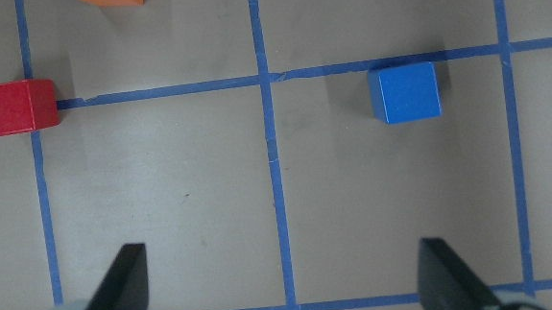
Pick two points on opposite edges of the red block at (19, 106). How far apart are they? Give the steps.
Actual size: about 4.7 cm
Endpoints: (15, 82), (23, 131)
Size in pixels = sqrt((23 - 15)^2 + (131 - 82)^2) = 50 px
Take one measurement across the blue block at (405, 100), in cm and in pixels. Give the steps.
Actual size: about 4.8 cm
Endpoints: (400, 67), (409, 120)
Size in pixels = sqrt((409 - 400)^2 + (120 - 67)^2) = 54 px
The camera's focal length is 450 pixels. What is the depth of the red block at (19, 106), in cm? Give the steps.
Depth = focal length * actual size / size in pixels = 450 * 4.7 / 50 = 42.3 cm
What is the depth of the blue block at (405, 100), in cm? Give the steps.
Depth = focal length * actual size / size in pixels = 450 * 4.8 / 54 = 40.0 cm
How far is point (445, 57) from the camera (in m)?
0.440
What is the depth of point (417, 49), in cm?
44.2
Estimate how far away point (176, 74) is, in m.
0.459
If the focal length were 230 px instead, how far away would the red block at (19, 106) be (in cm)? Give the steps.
Depth = focal length * actual size / size in pixels = 230 * 4.7 / 50 = 21.6 cm
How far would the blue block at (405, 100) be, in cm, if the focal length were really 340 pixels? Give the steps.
Depth = focal length * actual size / size in pixels = 340 * 4.8 / 54 = 30.2 cm
